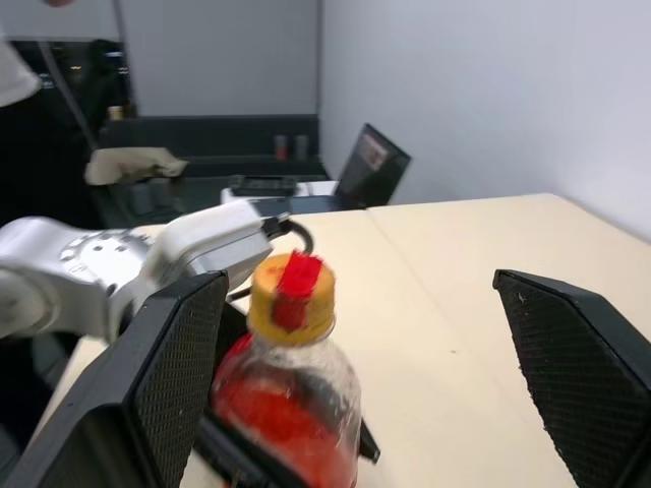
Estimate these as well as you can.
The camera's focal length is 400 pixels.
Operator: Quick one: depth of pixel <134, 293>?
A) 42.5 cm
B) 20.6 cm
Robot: B
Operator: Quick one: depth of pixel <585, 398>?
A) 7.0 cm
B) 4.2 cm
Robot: A
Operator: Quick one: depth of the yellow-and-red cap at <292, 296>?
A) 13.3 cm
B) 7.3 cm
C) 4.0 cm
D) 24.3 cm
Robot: A
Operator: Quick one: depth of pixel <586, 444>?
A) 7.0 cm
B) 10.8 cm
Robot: A
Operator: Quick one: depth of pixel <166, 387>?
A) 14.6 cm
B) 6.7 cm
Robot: B
